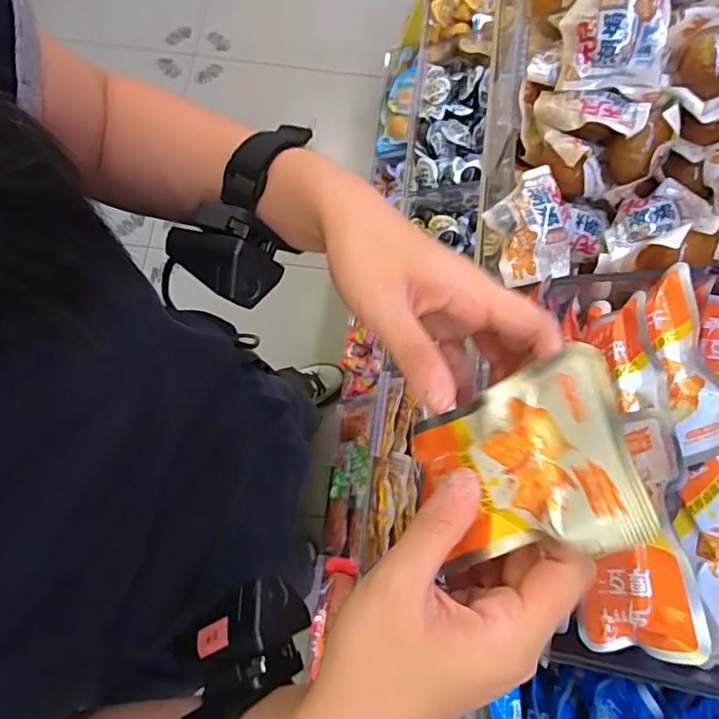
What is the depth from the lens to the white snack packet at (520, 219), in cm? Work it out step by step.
Edge pixels: (523, 172), (559, 278)
Actual size across the line of sight: about 7.0 cm
Size in pixels = sqrt((559 - 523)^2 + (278 - 172)^2) = 112 px
Focal length: about 550 px
Distance = focal length * actual size / size in pixels = 550 * 7.0 / 112 = 34.4 cm
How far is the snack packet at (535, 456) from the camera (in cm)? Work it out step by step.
Edge pixels: (422, 498), (622, 432)
Actual size across the line of sight: about 8.2 cm
Size in pixels = sqrt((622 - 422)^2 + (498 - 432)^2) = 211 px
Distance = focal length * actual size / size in pixels = 550 * 8.2 / 211 = 21.4 cm
